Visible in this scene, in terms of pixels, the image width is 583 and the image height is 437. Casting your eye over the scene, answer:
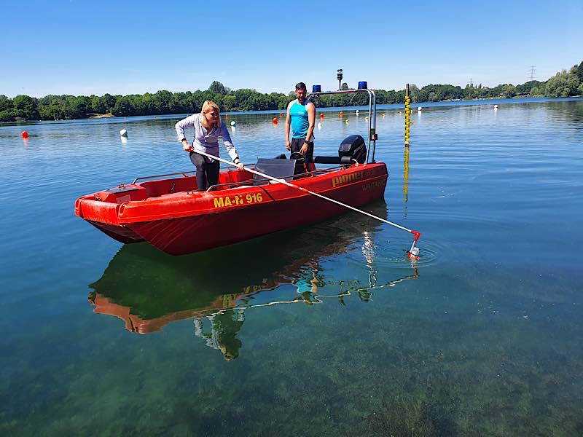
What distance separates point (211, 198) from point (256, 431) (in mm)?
3638

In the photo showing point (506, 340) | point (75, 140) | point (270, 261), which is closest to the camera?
point (506, 340)

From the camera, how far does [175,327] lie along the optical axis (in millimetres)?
4871

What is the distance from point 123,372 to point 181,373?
0.63 metres

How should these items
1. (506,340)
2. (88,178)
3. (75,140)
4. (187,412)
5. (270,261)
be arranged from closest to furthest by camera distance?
(187,412) < (506,340) < (270,261) < (88,178) < (75,140)

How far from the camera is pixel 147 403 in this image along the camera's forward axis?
11.7ft

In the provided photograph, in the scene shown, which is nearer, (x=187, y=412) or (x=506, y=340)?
(x=187, y=412)

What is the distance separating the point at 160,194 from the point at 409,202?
6.19 m

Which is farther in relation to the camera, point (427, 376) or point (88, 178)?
point (88, 178)

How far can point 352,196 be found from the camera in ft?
28.9

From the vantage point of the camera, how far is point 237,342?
14.7 ft

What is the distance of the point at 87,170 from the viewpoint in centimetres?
1664

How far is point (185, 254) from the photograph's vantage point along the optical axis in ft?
21.6

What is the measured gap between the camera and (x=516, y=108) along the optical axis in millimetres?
59281

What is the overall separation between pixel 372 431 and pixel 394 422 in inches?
8.5

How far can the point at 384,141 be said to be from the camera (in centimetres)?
2398

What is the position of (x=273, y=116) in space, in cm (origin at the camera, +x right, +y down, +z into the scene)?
(-331, -1884, 7162)

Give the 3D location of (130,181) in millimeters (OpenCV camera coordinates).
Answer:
(-5620, -1281, 13453)

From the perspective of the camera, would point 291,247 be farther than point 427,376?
Yes

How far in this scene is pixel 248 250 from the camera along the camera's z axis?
7.21 meters

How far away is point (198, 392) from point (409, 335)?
2.38 metres

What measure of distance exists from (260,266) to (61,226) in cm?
561

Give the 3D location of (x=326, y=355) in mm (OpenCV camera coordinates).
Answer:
(369, 1464, 4117)
